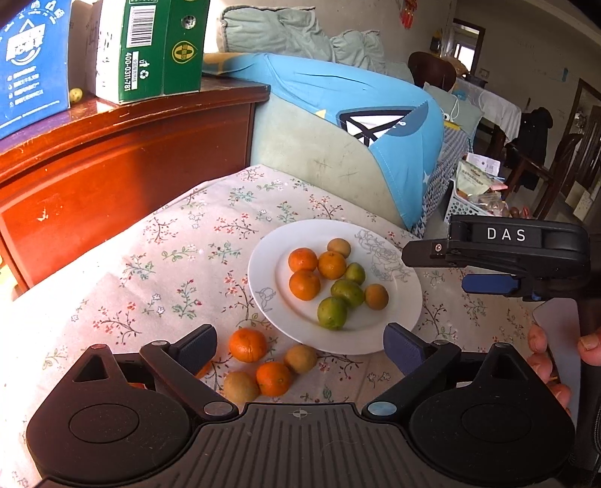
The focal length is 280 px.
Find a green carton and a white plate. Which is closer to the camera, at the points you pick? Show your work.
Green carton: pixel (145, 46), depth ≈ 21.0 cm
White plate: pixel (293, 315), depth ≈ 27.4 cm
Comparison: 21.0 < 27.4
Closer to the camera: green carton
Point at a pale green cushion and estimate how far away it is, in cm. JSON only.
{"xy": [464, 114], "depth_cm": 138.7}
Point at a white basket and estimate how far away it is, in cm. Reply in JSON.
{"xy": [460, 205], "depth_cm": 109.8}
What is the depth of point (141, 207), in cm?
35.5
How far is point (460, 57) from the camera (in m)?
2.982
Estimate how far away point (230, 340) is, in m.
0.232
